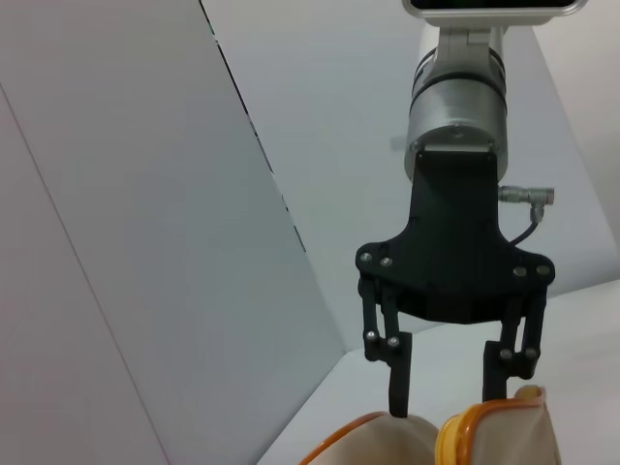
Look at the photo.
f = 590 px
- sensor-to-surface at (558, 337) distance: 61.0 cm
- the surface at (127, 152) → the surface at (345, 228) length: 33.1 cm
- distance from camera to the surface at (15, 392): 44.0 cm
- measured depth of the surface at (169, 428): 55.0 cm
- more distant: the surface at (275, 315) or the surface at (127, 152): the surface at (275, 315)
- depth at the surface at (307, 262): 86.2 cm
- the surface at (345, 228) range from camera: 83.6 cm
